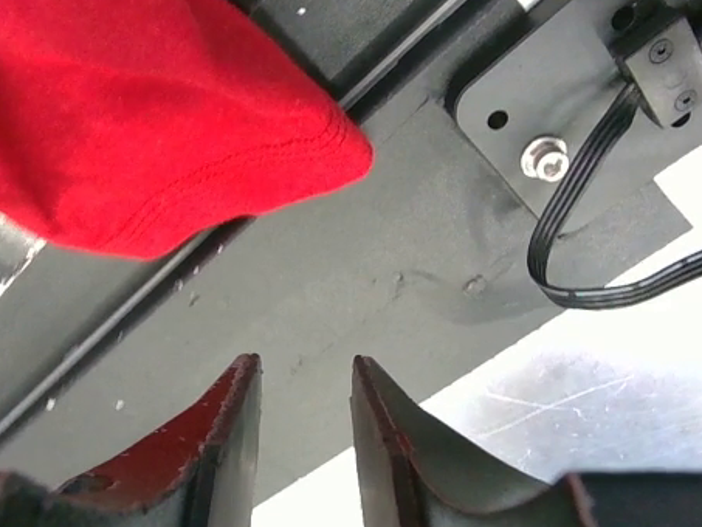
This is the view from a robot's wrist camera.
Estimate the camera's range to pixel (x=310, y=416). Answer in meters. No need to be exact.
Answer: 0.26 m.
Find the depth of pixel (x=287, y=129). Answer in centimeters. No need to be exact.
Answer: 17 cm.
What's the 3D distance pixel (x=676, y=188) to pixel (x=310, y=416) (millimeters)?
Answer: 165 mm.
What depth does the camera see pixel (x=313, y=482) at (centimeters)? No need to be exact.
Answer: 30 cm.
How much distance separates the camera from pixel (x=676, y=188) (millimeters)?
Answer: 217 mm.
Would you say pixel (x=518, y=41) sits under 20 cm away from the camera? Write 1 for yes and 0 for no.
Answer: 1
